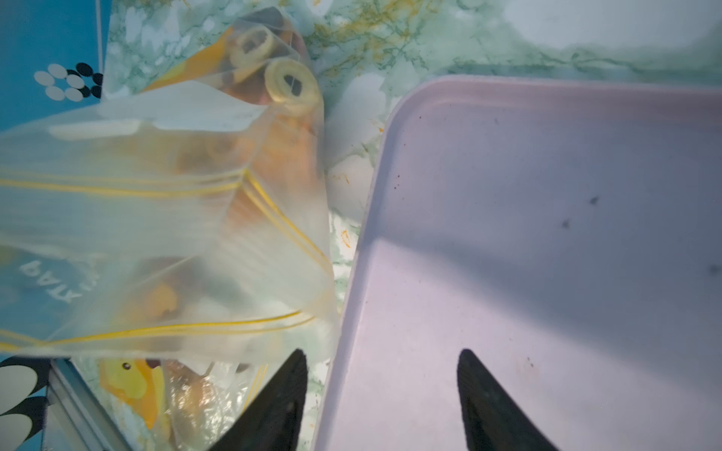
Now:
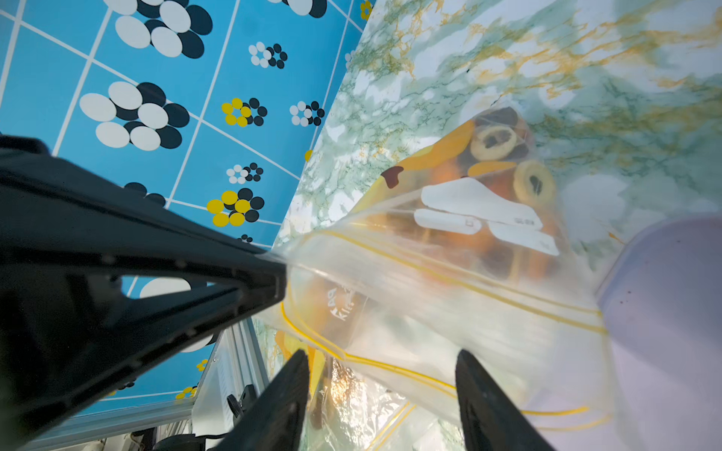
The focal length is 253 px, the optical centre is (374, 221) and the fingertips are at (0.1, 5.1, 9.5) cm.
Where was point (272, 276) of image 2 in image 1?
out of view
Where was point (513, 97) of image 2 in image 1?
[285, 9]
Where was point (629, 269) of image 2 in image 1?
[394, 154]
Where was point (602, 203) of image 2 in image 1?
[371, 101]
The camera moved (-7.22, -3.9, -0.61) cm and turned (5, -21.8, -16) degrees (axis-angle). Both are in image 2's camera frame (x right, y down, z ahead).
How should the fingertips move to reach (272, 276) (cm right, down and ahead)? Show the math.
Match in image 1: out of view, so can't triangulate
Depth: about 9.6 cm
Right of the camera = (x - centre x) * depth / focal length = (272 - 374) * 9.6 / 253 = -3.9 cm
Down from the camera = (y - centre y) * depth / focal length = (276 - 221) * 9.6 / 253 = 2.1 cm
From the fingertips = (right, down, depth) - fingertips = (-3.9, 2.1, 9.6) - (0.1, 5.1, 9.5) = (-4.0, -3.0, 0.1) cm
Between the fingers? no
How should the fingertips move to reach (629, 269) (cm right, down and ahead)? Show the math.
Match in image 1: (394, 154)
Lens distortion: small
Without the rotation = (394, 154) rotated by (-5, 21.8, 16) degrees = (514, 194)
Parallax in x = 514 - 629 = -115 px
Pixels from centre = 514 - 374 = 140 px
Depth = (focal length * move right - pixels from centre * move ahead) / parallax = (253 * (-7.22) - 140 * (-0.61)) / (-115) = (-1826.66 - (-85.4)) / (-115) = -1741.26 / (-115) = 15.1 cm
Right of the camera: about 15.3 cm
Down from the camera: about 2.7 cm
From the fingertips = (right, down, depth) - fingertips = (15.3, 2.7, 15.1) - (0.1, 5.1, 9.5) = (15.2, -2.4, 5.6) cm
Between the fingers? no
